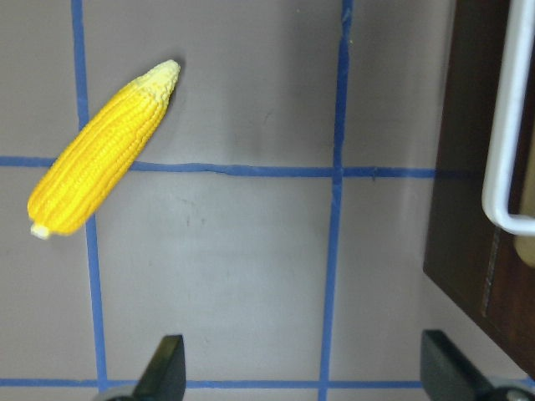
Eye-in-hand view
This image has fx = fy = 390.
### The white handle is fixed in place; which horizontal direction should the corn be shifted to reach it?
right

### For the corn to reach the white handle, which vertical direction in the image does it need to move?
up

